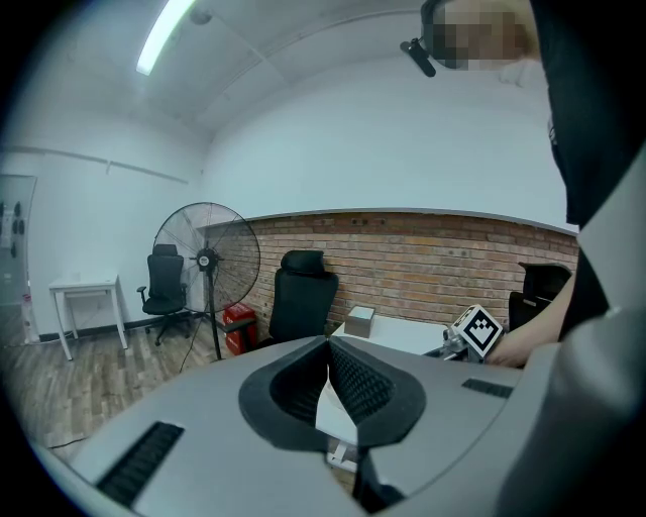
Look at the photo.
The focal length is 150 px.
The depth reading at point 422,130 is 0.690 meters.
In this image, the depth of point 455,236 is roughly 0.763 meters.
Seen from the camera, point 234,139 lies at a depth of 1.466 meters.
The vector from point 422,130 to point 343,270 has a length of 1.073 meters.
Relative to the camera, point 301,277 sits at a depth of 1.073 meters.
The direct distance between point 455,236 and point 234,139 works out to 2.493 meters.
